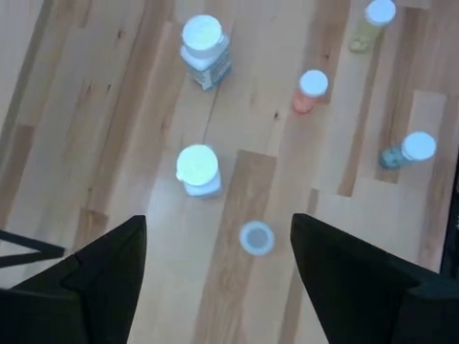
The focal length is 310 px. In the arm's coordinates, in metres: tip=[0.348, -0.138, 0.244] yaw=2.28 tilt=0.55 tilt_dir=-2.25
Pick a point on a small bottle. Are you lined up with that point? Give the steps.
Small bottle: at (257, 237)
Spot straight below the gripper: (224, 233)
Offset right in the picture: about 0.032 m
Offset up in the picture: about -0.005 m
Picture right, in the arm's axes = (cos(yaw), sin(yaw)) = (cos(2.28), sin(2.28)) = (-0.651, 0.759)
Picture up, in the arm's axes = (-sin(yaw), cos(yaw)) = (-0.759, -0.651)
Move = offset right * picture right + offset up * picture up = 0.032 * (-0.651, 0.759) + (-0.005) * (-0.759, -0.651) = (-0.017, 0.028) m
New position = tip + move = (0.348, -0.138) + (-0.017, 0.028) = (0.331, -0.110) m
Length of the move = sqrt((-0.017)^2 + 0.028^2) = 0.033 m
Lined up (within 0.02 m)? 0.033 >= 0.02, so no
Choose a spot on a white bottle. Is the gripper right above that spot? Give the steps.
White bottle: at (199, 171)
Spot straight below the gripper: (224, 233)
Offset right in the picture: about -0.021 m
Offset up in the picture: about 0.055 m
Picture right, in the arm's axes = (cos(yaw), sin(yaw)) = (cos(2.28), sin(2.28)) = (-0.651, 0.759)
Picture up, in the arm's axes = (-sin(yaw), cos(yaw)) = (-0.759, -0.651)
Move = offset right * picture right + offset up * picture up = -0.021 * (-0.651, 0.759) + 0.055 * (-0.759, -0.651) = (-0.028, -0.052) m
New position = tip + move = (0.348, -0.138) + (-0.028, -0.052) = (0.320, -0.190) m
Length of the move = sqrt((-0.028)^2 + (-0.052)^2) = 0.059 m
Lined up (within 0.02 m)? 0.059 >= 0.02, so no
